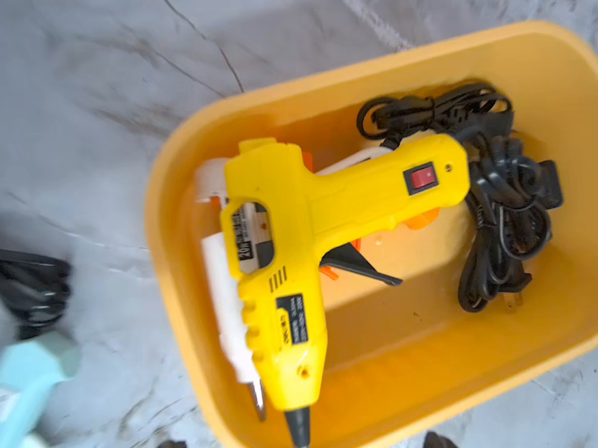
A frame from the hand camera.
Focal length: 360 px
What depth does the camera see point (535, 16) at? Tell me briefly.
Around 25.9 centimeters.
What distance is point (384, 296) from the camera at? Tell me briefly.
Maybe 23.2 centimeters.
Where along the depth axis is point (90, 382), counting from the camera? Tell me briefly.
Roughly 20.2 centimeters from the viewpoint.
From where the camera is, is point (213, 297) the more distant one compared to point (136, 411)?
no
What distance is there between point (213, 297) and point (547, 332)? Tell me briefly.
19.1 centimeters
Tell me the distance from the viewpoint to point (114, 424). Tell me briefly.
It's roughly 20.3 centimeters from the lens.
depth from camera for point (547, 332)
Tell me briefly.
20.1 centimeters from the camera.
